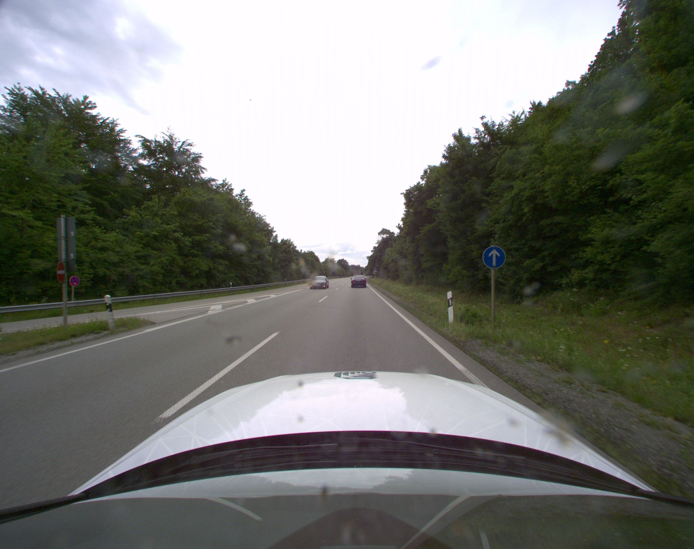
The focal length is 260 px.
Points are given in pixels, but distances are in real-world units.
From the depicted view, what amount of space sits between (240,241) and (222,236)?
2792 mm

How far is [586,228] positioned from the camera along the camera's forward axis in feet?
24.8

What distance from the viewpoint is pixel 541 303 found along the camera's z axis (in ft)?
29.9

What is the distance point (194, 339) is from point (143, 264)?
19786 mm

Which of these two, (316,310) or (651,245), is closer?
(651,245)

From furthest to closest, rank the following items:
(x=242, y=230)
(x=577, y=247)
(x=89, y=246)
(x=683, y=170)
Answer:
(x=242, y=230)
(x=89, y=246)
(x=577, y=247)
(x=683, y=170)

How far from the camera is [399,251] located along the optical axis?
46.0 m

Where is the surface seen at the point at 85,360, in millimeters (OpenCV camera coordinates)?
(-4945, 1598, 4810)

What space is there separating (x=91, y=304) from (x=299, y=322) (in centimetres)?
1513

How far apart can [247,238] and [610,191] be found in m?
33.4

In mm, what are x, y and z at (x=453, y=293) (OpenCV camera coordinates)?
(6750, 1357, 17251)

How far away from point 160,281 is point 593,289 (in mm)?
28464

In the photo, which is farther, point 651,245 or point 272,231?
point 272,231

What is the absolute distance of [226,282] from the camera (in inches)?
1154

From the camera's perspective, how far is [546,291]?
9.62 meters

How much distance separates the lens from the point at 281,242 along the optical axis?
5444 cm

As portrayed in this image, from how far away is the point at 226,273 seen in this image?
31.2 meters

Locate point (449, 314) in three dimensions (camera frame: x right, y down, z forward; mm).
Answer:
(2893, 1216, 7691)

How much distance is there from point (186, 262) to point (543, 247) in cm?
2759

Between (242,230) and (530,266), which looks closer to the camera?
(530,266)

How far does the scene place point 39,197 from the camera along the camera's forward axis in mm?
15042

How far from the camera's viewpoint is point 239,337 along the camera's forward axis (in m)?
6.58

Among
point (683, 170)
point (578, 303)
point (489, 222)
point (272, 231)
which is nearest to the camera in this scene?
point (683, 170)
